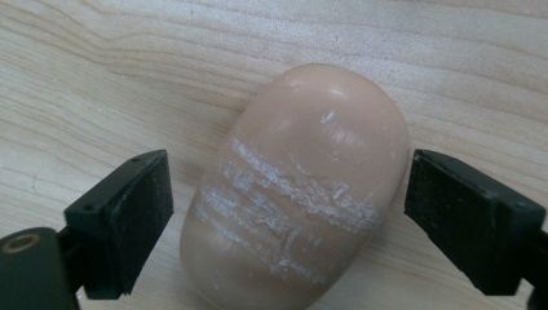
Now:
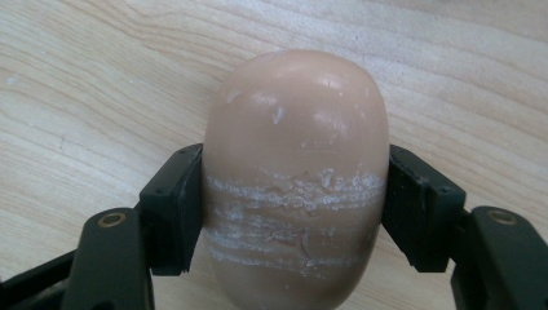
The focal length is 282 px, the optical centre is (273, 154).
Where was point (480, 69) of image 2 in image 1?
[479, 57]
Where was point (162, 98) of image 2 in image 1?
[134, 125]
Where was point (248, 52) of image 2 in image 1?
[220, 66]
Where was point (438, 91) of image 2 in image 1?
[435, 86]
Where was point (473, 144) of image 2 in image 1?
[483, 141]
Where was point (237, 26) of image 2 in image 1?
[205, 40]
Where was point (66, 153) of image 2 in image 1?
[39, 192]
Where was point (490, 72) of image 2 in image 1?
[492, 60]
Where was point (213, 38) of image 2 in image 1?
[181, 55]
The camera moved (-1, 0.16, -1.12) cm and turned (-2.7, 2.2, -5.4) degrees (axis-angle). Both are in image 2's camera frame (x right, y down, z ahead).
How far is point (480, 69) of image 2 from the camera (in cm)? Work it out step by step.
Same point in image 1: (479, 57)
Lens distortion: small
Corrected for the turn = (479, 57) rotated by (2.7, -2.2, 5.4) degrees = (475, 64)
Shift in x = 475 - 480 = -5 px, too small to triangulate
Estimated depth ≈ 11.1 cm
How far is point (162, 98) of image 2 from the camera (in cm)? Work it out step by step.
Same point in image 1: (134, 125)
Lens distortion: small
Corrected for the turn = (134, 125) rotated by (2.7, -2.2, 5.4) degrees = (123, 97)
Shift in x = 123 - 162 = -39 px
Pixels from centre = 123 - 273 = -150 px
Depth = (focal length * move right - pixels from centre * move ahead) / shift = (282 * (-1) - (-150) * (-1.12)) / (-39) = (-282 - 168) / (-39) = -450 / (-39) = 11.5 cm
